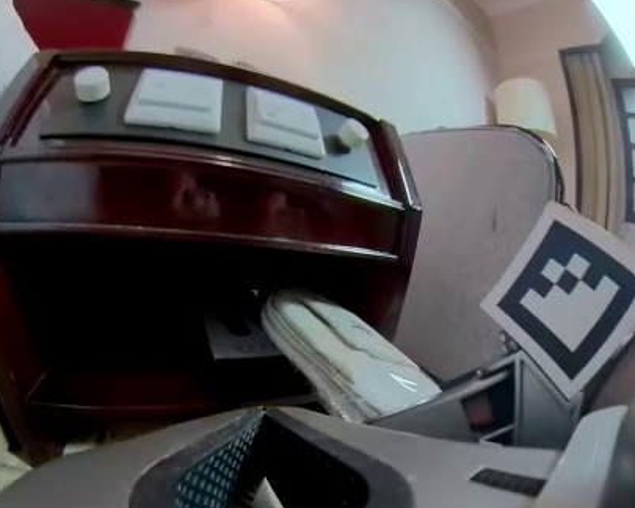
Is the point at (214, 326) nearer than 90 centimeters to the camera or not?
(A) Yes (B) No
A
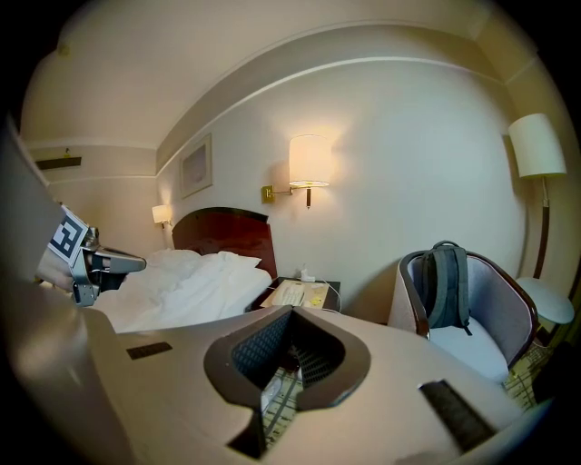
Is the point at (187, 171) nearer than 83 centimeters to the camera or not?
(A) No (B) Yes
A
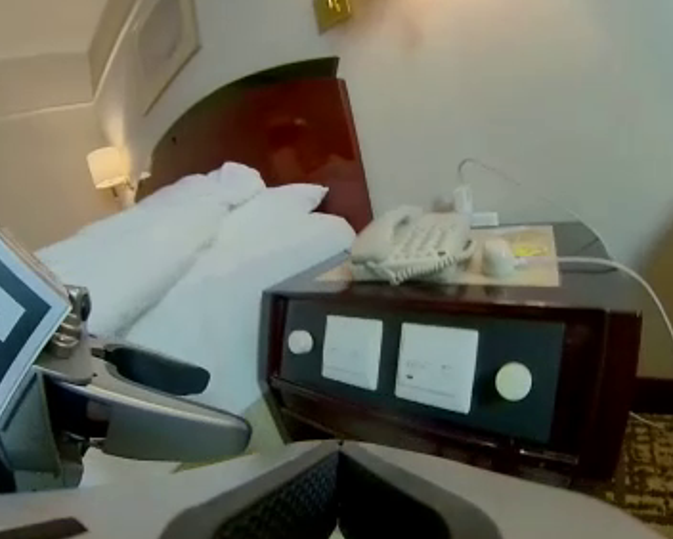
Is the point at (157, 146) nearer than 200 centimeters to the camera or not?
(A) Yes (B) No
A
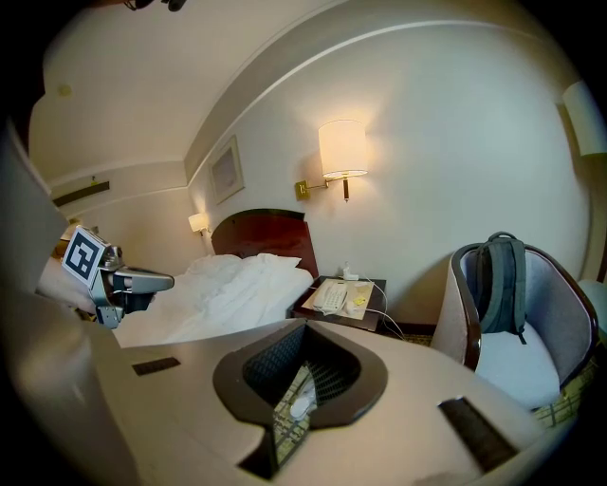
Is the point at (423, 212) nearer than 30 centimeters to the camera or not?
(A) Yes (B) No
B
